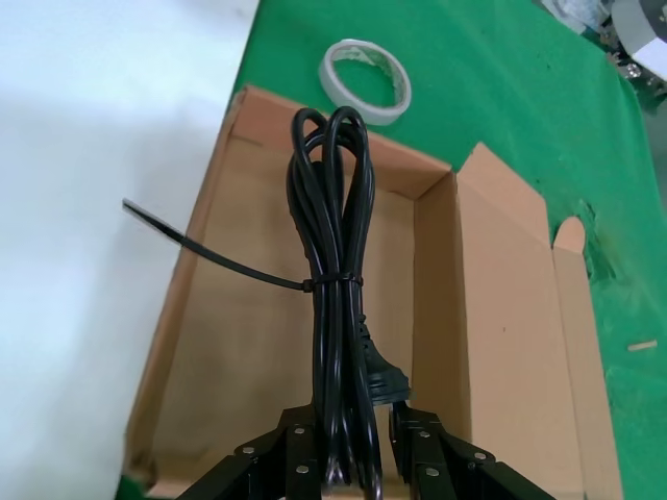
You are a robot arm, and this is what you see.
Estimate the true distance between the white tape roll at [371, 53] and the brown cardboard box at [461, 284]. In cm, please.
25.1 centimeters
